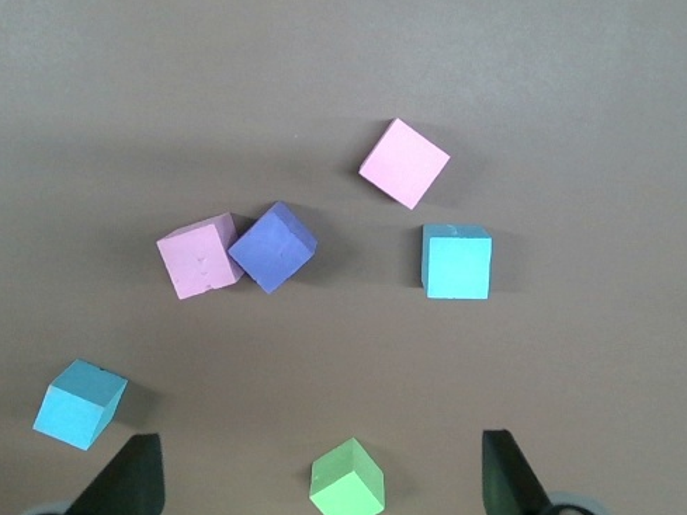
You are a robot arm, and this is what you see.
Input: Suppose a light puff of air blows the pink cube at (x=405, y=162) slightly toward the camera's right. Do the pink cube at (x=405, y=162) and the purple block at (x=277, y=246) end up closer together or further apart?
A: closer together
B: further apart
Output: B: further apart
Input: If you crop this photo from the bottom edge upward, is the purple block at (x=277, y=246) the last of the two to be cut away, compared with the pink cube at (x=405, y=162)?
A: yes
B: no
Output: B: no
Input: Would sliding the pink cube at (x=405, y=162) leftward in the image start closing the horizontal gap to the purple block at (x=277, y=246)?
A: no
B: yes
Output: B: yes
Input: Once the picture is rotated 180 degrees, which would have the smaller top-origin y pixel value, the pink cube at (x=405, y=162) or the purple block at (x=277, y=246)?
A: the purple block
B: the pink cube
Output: A: the purple block
